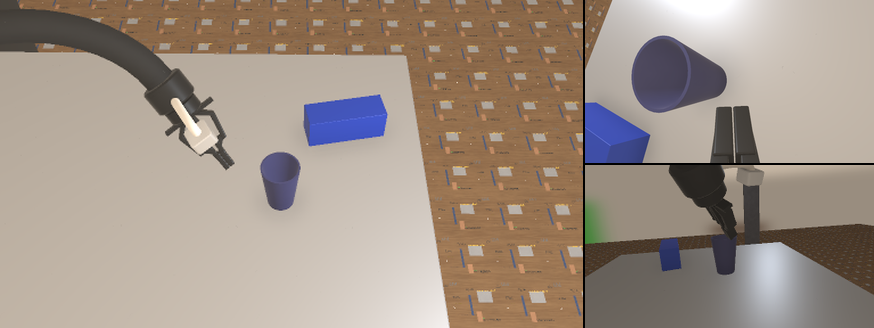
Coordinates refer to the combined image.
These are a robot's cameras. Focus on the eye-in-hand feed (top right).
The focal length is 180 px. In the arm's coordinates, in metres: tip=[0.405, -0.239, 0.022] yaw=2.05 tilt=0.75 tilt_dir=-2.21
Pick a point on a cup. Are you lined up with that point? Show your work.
Cup: pixel (670, 75)
Going straight down, the gripper lands at: (768, 105)
Gap right in the picture ≈ -0.102 m
Gap up in the picture ≈ 0.040 m
Picture right, in the arm's axes = (cos(yaw), sin(yaw)) = (cos(2.05), sin(2.05)) = (-0.461, 0.887)
Picture up, in the arm's axes = (-sin(yaw), cos(yaw)) = (-0.887, -0.461)
Move = gap right × picture right + gap up × picture up = -0.102 × (-0.461, 0.887) + 0.040 × (-0.887, -0.461) = (0.012, -0.109) m
New position = tip + move = (0.405, -0.239) + (0.012, -0.109) = (0.417, -0.348) m
Length of the move = √(0.012² + (-0.109)²) = 0.110 m
Lined up (within 0.02 m)? 0.110 ≥ 0.02, so no
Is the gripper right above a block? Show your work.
Block: pixel (612, 138)
Going straight down, the gripper lands at: (768, 105)
Gap right in the picture ≈ -0.204 m
Gap up in the picture ≈ -0.037 m
Picture right, in the arm's axes = (cos(yaw), sin(yaw)) = (cos(2.05), sin(2.05)) = (-0.461, 0.887)
Picture up, in the arm's axes = (-sin(yaw), cos(yaw)) = (-0.887, -0.461)
Move = gap right × picture right + gap up × picture up = -0.204 × (-0.461, 0.887) + (-0.037) × (-0.887, -0.461) = (0.127, -0.164) m
New position = tip + move = (0.405, -0.239) + (0.127, -0.164) = (0.532, -0.403) m
Length of the move = √(0.127² + (-0.164)²) = 0.207 m
Lined up (within 0.02 m)? 0.207 ≥ 0.02, so no
